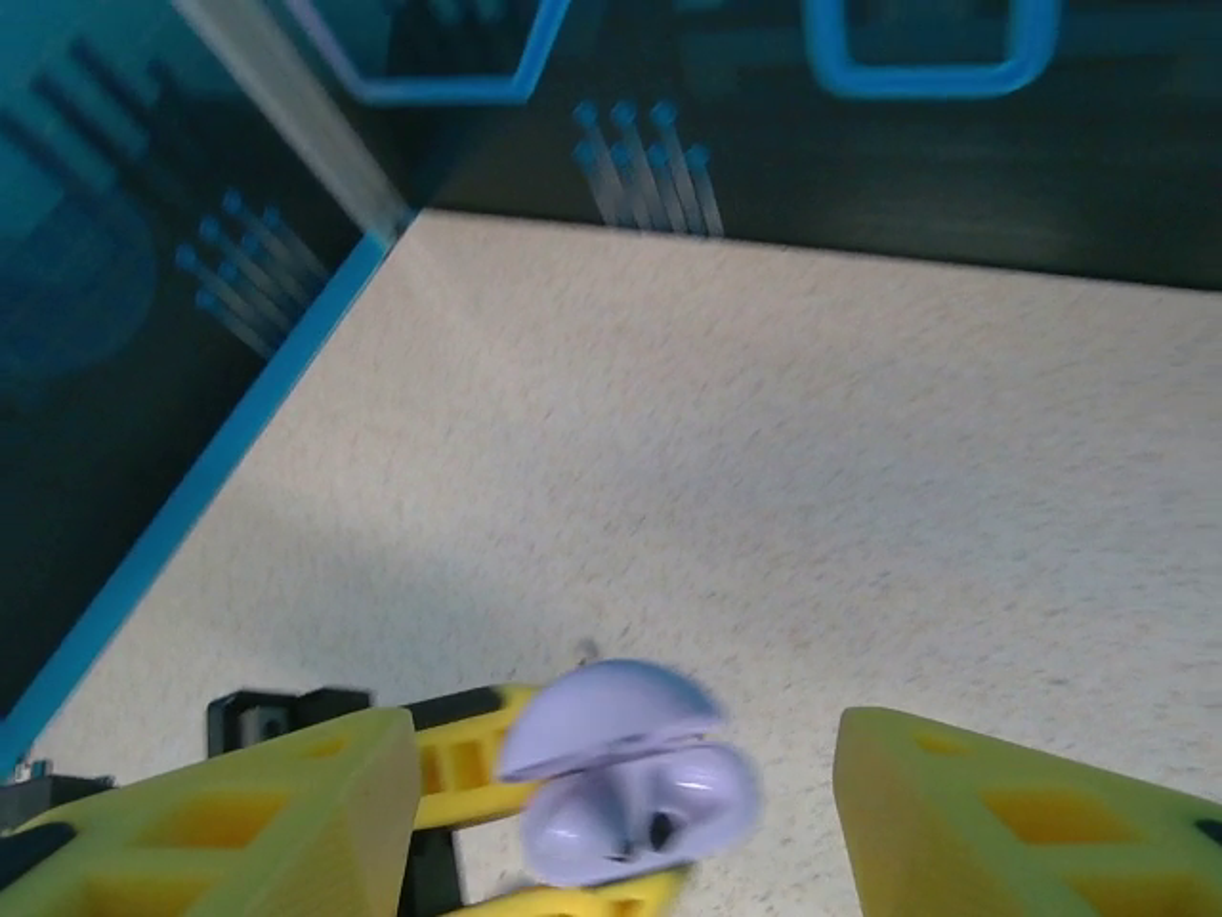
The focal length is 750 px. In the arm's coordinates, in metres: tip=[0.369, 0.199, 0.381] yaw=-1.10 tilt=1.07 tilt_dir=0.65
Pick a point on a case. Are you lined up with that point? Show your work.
Case: pixel (631, 788)
Spot straight below the gripper: (734, 820)
Offset right in the image: about -0.019 m
Offset up in the image: about 0.005 m
Image right, in the arm's axes = (cos(yaw), sin(yaw)) = (cos(-1.10), sin(-1.10)) = (0.454, -0.891)
Image up, in the arm's axes = (-sin(yaw), cos(yaw)) = (0.891, 0.454)
Move = offset right * image right + offset up * image up = -0.019 * (0.454, -0.891) + 0.005 * (0.891, 0.454) = (-0.004, 0.019) m
Goal = tip + move = (0.369, 0.199) + (-0.004, 0.019) = (0.365, 0.218) m
Length of the move = sqrt((-0.004)^2 + 0.019^2) = 0.019 m
Lined up (within 0.02 m)? 0.019 < 0.02, so yes
